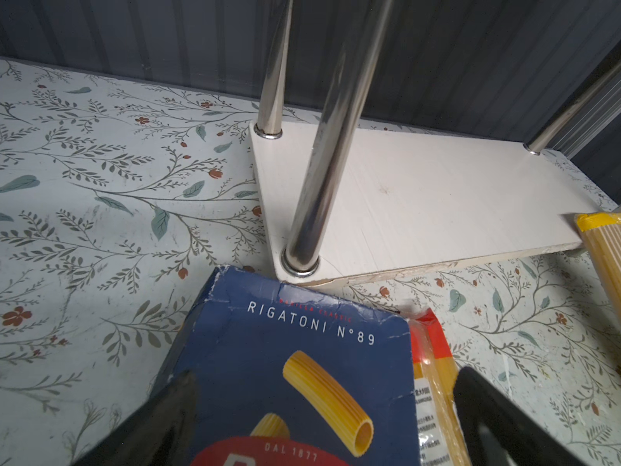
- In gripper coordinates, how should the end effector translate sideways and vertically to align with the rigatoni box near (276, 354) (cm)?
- 2.9 cm to the left, 4.4 cm down
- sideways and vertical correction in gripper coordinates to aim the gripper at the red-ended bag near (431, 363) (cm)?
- 8.4 cm to the right, 8.9 cm down
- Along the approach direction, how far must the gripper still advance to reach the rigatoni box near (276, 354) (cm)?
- approx. 4.9 cm
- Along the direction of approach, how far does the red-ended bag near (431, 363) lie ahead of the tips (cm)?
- approx. 7.8 cm
